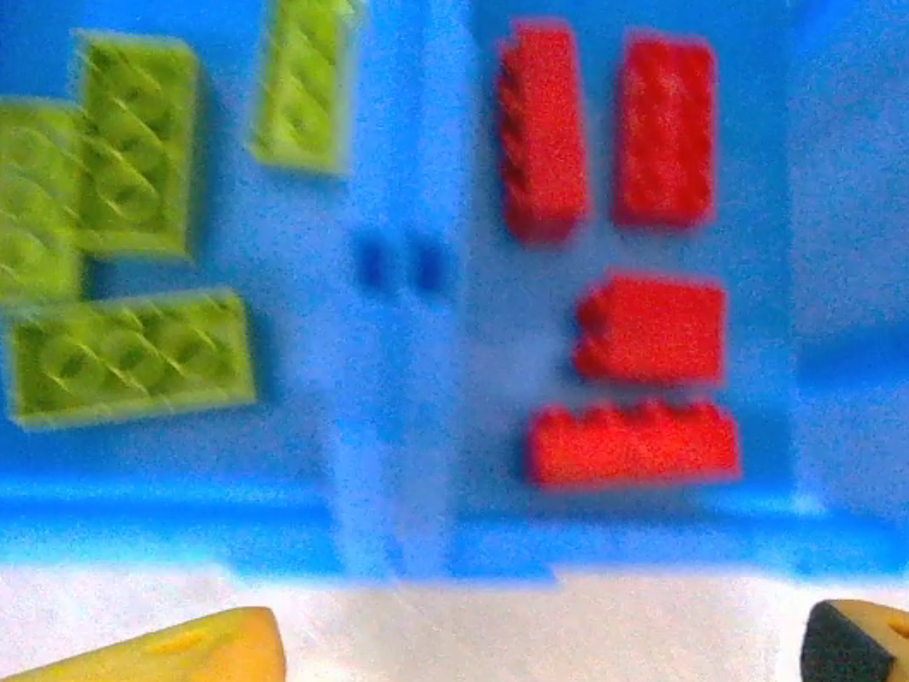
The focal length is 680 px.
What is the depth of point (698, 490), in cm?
23.8
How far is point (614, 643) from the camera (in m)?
0.232
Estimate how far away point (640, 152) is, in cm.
23.0
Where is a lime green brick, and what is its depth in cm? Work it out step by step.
Pixel: (112, 359)
Edges: (121, 301), (134, 416)
Size in the image = sqrt((134 - 121)^2 + (416 - 301)^2) = 116 px
Real size ≈ 3.4 cm
Distance from the camera = focal length * real size / size in the image = 680 * 3.4 / 116 = 19.9 cm
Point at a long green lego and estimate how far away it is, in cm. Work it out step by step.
Pixel: (35, 134)
Edges: (36, 100), (36, 301)
Size in the image = 301 - 100 = 201 px
Real size ≈ 6.4 cm
Distance from the camera = focal length * real size / size in the image = 680 * 6.4 / 201 = 21.7 cm
